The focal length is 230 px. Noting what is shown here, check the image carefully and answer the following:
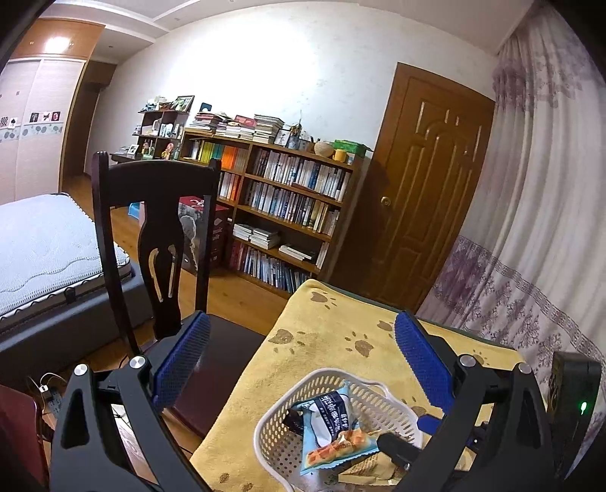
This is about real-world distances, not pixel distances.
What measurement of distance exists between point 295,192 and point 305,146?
347 millimetres

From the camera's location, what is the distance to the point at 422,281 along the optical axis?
5.462 feet

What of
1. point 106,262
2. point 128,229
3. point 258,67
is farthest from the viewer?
point 128,229

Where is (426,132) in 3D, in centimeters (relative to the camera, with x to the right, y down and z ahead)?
(93.4, -86.3, 140.1)

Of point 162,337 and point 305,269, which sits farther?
point 305,269

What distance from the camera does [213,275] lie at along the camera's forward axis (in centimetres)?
184.0

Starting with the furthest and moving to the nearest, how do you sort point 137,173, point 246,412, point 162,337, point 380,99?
1. point 380,99
2. point 162,337
3. point 137,173
4. point 246,412

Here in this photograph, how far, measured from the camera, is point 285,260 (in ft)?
5.807

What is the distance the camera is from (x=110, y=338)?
0.807 meters

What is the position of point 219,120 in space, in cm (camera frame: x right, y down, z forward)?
(-69.6, -108.8, 169.9)

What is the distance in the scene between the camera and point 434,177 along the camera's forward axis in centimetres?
146.6

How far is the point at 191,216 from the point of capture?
1599mm

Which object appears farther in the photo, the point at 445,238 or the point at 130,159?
the point at 130,159

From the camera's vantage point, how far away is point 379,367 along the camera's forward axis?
362 mm

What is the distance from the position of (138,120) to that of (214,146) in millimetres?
1864

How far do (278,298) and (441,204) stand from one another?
4.788 feet

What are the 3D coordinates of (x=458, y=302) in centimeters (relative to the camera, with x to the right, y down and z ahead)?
(101.5, 35.0, 123.0)

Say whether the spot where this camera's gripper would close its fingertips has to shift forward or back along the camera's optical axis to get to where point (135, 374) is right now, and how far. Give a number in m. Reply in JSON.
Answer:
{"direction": "back", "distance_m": 0.077}

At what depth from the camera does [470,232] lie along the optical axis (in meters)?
1.211

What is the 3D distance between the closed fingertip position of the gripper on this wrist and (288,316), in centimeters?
31.1

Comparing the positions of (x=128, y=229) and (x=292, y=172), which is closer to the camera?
(x=292, y=172)

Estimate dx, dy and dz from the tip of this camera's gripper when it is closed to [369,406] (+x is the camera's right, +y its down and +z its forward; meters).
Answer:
(0.087, 0.166, 0.105)

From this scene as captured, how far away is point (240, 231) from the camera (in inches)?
72.41

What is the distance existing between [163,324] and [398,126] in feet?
6.007

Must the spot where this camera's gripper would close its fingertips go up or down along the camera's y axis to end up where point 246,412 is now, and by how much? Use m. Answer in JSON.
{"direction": "down", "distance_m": 0.161}

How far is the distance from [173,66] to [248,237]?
8.676 ft

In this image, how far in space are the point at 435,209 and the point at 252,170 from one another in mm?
1442
